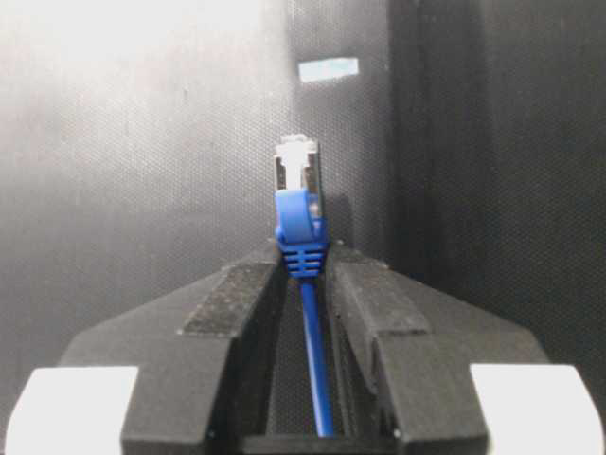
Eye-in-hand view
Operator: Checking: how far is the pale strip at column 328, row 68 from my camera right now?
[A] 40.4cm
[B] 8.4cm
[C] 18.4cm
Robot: C
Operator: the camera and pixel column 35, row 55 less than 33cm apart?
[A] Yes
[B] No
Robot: A
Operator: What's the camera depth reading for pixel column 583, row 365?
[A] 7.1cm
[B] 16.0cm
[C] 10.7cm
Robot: B
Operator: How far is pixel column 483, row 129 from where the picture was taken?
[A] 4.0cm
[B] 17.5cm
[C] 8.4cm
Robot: B
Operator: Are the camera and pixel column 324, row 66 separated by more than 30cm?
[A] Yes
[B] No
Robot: B
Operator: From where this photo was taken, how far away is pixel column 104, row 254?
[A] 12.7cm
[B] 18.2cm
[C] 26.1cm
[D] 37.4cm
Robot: B
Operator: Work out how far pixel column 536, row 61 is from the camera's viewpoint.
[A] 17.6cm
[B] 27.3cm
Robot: A
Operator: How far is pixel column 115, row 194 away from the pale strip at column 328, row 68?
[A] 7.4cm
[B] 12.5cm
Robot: A
